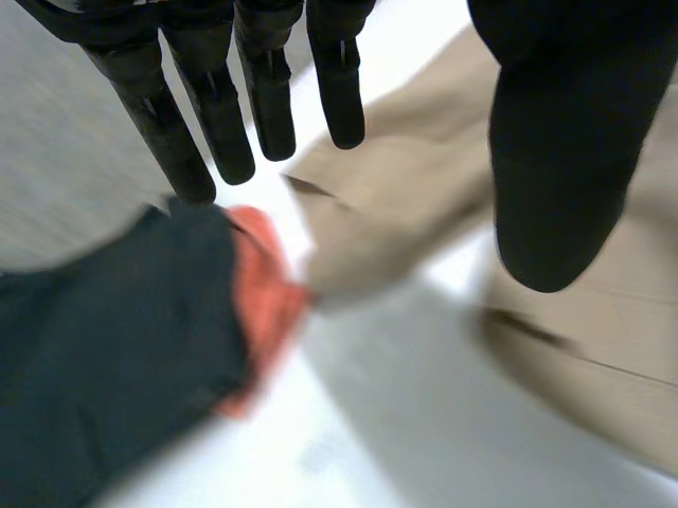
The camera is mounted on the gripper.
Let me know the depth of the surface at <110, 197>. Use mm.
656 mm
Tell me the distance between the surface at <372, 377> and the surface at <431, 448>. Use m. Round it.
0.05 m
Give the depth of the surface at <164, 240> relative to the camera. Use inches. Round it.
16 in
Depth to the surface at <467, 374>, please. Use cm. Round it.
21 cm
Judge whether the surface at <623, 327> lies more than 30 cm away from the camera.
Nope
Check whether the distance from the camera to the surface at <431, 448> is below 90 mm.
Nope
